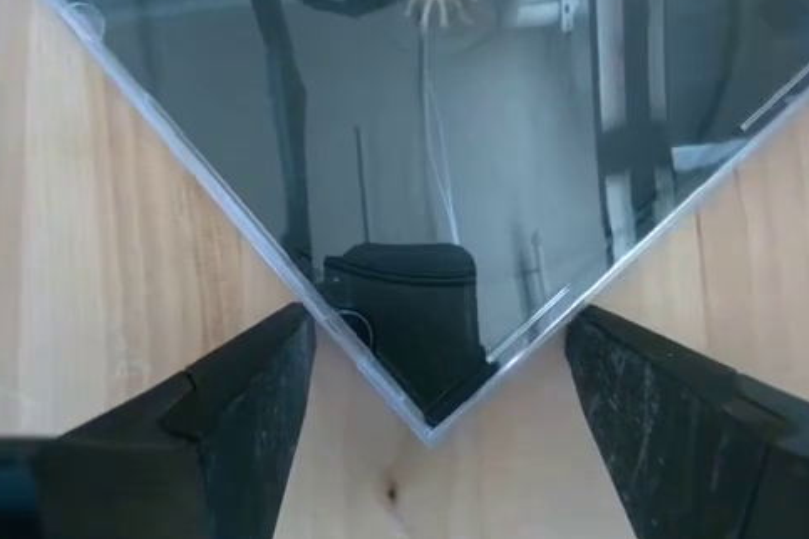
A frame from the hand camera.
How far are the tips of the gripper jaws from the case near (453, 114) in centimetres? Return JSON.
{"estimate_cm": 4.7}

